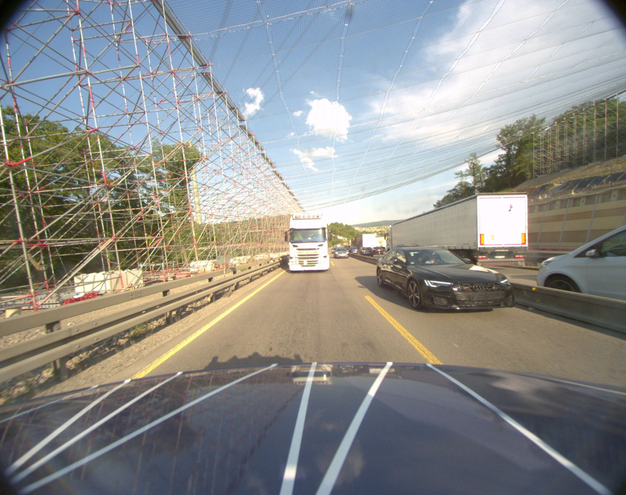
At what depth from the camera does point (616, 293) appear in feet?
13.4

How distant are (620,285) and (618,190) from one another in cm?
6383

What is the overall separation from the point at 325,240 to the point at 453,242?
7.94 m

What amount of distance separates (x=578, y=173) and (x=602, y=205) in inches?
1200

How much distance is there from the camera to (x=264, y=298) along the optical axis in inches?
299

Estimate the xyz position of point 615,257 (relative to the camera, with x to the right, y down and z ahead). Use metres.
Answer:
(5.72, 0.19, 4.15)

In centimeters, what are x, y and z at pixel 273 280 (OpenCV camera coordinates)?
(-201, 173, 1150)

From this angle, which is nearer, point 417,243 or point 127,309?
point 127,309

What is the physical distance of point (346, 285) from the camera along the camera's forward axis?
31.0 ft

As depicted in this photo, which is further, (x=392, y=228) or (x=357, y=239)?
(x=357, y=239)

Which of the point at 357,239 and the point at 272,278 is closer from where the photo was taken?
the point at 272,278

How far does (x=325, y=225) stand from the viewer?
16.6 m

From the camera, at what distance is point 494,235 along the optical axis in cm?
1156

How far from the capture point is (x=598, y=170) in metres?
57.3

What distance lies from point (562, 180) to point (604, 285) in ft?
306

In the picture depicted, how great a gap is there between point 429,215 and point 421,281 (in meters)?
13.0

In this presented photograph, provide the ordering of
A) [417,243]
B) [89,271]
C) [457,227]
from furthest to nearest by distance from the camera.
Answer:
[89,271] → [417,243] → [457,227]

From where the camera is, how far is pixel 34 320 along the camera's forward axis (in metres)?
6.18

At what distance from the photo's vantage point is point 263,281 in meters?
11.5

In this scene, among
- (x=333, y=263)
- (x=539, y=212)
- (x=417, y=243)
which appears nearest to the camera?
(x=417, y=243)

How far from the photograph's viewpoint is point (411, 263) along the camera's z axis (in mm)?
7969

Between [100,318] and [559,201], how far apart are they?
3041 inches

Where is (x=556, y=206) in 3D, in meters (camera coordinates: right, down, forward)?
(56.44, -9.37, 51.20)
